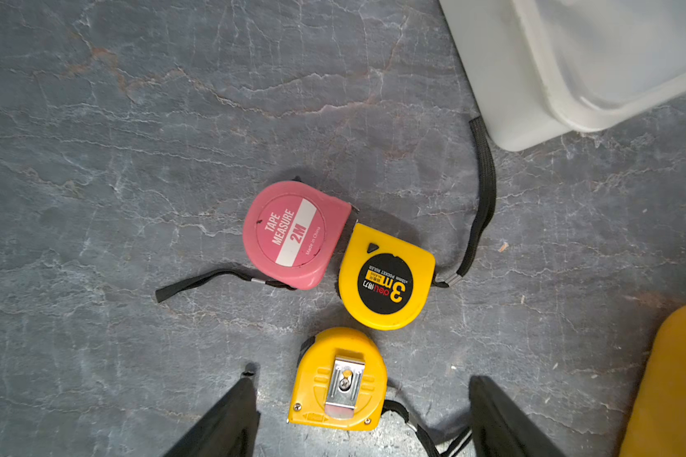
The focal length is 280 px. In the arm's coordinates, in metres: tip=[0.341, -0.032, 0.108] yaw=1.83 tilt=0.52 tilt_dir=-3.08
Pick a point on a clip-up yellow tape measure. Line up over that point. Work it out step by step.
Clip-up yellow tape measure: pixel (336, 380)
Spot straight below the gripper: (345, 329)
Error right in the image: about -0.005 m
Error up in the image: about -0.028 m
Image right, in the arm's axes = (cos(yaw), sin(yaw)) = (cos(1.83), sin(1.83)) = (-0.256, 0.967)
Image up, in the arm's axes = (-sin(yaw), cos(yaw)) = (-0.967, -0.256)
Move = error right * image right + error up * image up = -0.005 * (-0.256, 0.967) + (-0.028) * (-0.967, -0.256) = (0.028, 0.002) m
Goal = tip + move = (0.341, -0.032) + (0.028, 0.002) = (0.369, -0.030) m
Length of the move = sqrt(0.028^2 + 0.002^2) = 0.028 m
Lined up already (within 0.02 m)? 0.028 >= 0.02, so no
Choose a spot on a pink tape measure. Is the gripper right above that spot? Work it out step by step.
Pink tape measure: pixel (291, 234)
Spot straight below the gripper: (345, 329)
Error right in the image: about -0.034 m
Error up in the image: about 0.057 m
Image right, in the arm's axes = (cos(yaw), sin(yaw)) = (cos(1.83), sin(1.83)) = (-0.256, 0.967)
Image up, in the arm's axes = (-sin(yaw), cos(yaw)) = (-0.967, -0.256)
Move = error right * image right + error up * image up = -0.034 * (-0.256, 0.967) + 0.057 * (-0.967, -0.256) = (-0.046, -0.047) m
Goal = tip + move = (0.341, -0.032) + (-0.046, -0.047) = (0.295, -0.079) m
Length of the move = sqrt((-0.046)^2 + (-0.047)^2) = 0.066 m
Lined up (within 0.02 m)? 0.066 >= 0.02, so no
